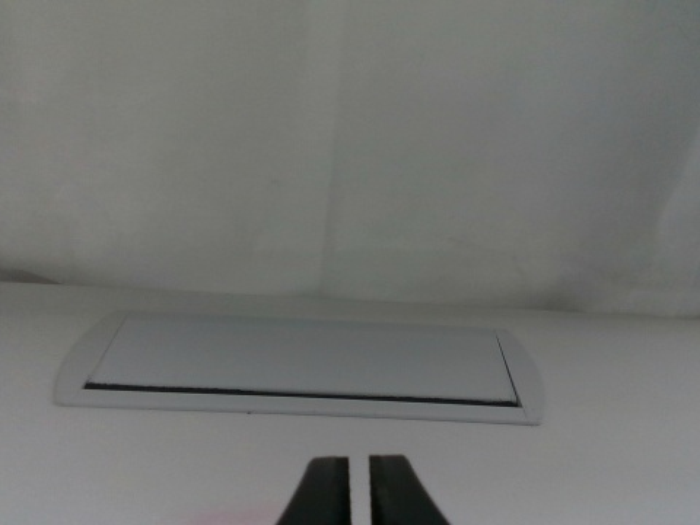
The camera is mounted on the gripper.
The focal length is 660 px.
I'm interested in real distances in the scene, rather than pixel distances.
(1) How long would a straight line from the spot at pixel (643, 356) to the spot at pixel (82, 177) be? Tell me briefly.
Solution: About 46.6 centimeters, straight-line.
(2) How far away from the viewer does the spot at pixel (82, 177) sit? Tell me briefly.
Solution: 53.4 centimeters from the camera.
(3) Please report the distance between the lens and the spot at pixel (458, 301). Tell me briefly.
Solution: Roughly 58.2 centimeters from the viewpoint.
